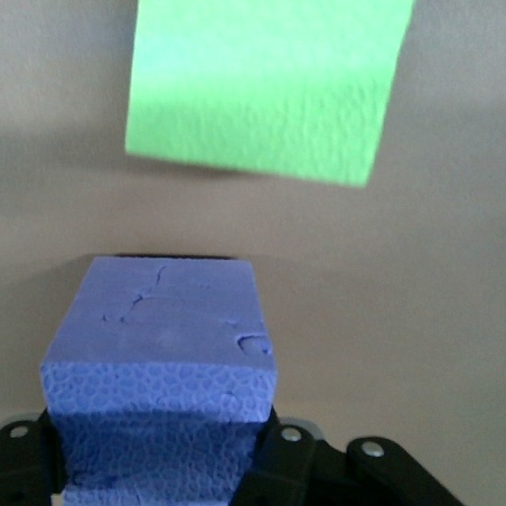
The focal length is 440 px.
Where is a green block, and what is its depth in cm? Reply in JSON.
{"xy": [269, 69], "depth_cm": 9.5}
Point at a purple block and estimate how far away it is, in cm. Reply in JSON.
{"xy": [162, 327], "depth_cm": 12.1}
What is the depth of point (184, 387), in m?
0.109
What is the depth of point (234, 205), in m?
0.165
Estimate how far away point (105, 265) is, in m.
0.155
